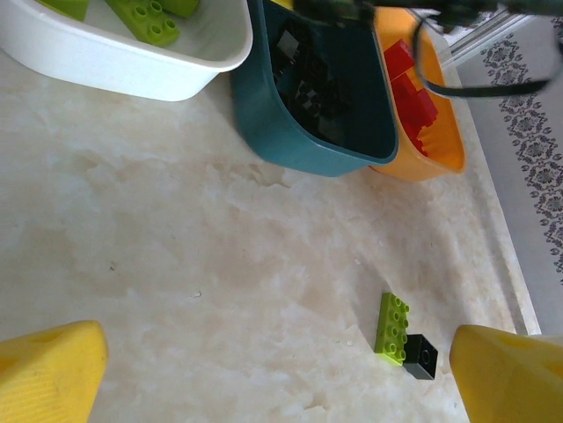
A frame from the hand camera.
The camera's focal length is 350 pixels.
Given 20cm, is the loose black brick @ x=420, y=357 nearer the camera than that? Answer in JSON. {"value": false}
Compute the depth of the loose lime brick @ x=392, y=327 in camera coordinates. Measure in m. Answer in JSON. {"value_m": 0.334}
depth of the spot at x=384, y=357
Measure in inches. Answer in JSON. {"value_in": 13.0}
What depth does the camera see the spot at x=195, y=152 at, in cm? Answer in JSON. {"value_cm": 26.7}
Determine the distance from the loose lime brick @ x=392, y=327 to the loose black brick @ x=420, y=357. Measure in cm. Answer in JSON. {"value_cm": 3.7}
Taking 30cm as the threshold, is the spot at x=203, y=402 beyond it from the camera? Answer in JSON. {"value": false}
